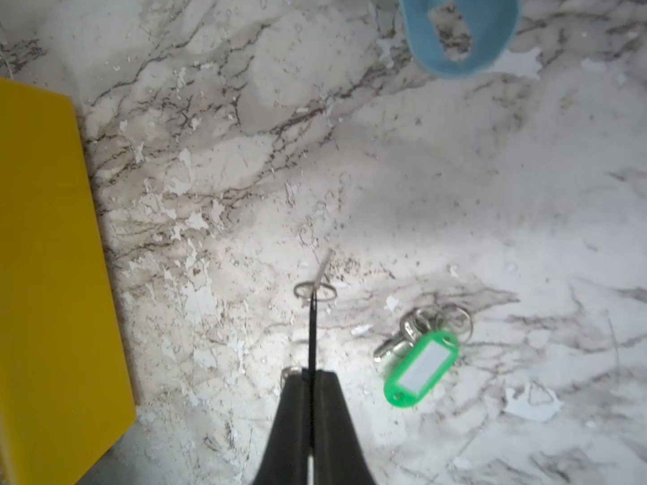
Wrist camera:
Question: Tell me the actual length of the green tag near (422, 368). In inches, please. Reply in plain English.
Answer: Taking its longest dimension, the green tag near (422, 368) measures about 1.9 in.

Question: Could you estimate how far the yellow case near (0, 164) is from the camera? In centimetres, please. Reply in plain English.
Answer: The yellow case near (0, 164) lies at roughly 14.3 cm from the camera.

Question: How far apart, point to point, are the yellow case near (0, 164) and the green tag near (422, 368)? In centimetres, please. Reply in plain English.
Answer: A straight line from the yellow case near (0, 164) to the green tag near (422, 368) would be 22.8 cm long.

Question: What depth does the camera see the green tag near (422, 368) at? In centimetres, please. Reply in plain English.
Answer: Seen from the camera, the green tag near (422, 368) lies at a depth of 15.7 cm.

